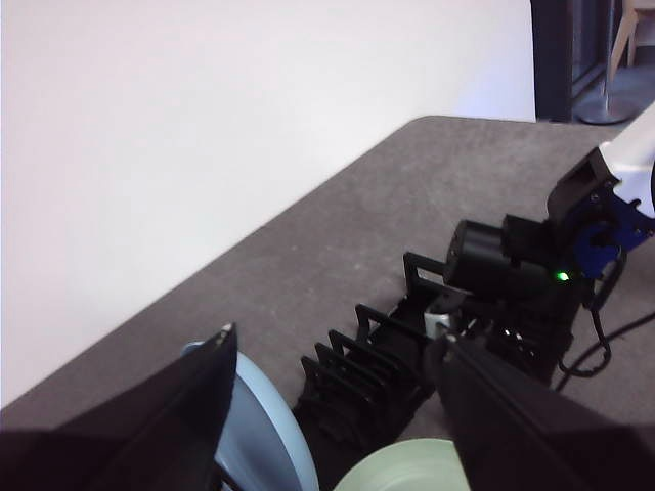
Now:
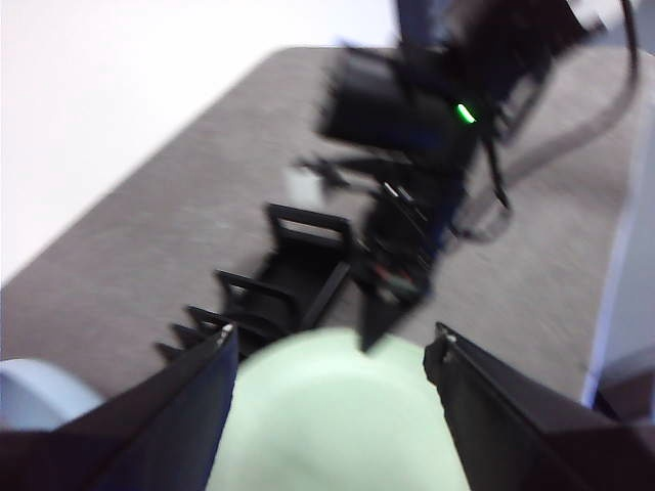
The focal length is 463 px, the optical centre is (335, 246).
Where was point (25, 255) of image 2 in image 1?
[191, 267]
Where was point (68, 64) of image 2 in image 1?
[253, 118]
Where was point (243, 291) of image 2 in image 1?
[377, 326]
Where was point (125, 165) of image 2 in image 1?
[279, 204]
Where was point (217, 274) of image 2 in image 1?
[355, 308]
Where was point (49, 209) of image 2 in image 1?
[217, 232]
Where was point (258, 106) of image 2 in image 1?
[398, 166]
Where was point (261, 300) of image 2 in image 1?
[393, 336]
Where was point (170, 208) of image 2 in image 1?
[313, 245]
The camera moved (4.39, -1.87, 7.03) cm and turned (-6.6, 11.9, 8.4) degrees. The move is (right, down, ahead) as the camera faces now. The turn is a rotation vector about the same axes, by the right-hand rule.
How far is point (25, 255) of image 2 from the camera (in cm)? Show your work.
Same point in image 1: (191, 267)
Lens distortion: small
Corrected for the turn = (191, 267) rotated by (6.6, -11.9, -8.4) degrees = (78, 243)
Shift in x = 78 − 25 = 53 px
Pixels from centre = 78 − 335 = -257 px
Depth = (focal length × move right − pixels from centre × move ahead) / shift = (463 × 4.39 − (-257) × 7.03) / 53 = (2032.57 − (-1806.71)) / 53 = 3839.28 / 53 = 72.4 cm
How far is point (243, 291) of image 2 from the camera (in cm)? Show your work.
Same point in image 1: (377, 326)
Lens distortion: small
Corrected for the turn = (377, 326) rotated by (6.6, -11.9, -8.4) degrees = (288, 272)
Shift in x = 288 − 243 = 45 px
Pixels from centre = 288 − 335 = -47 px
Depth = (focal length × move right − pixels from centre × move ahead) / shift = (463 × 4.39 − (-47) × 7.03) / 45 = (2032.57 − (-330.41)) / 45 = 2362.98 / 45 = 52.5 cm
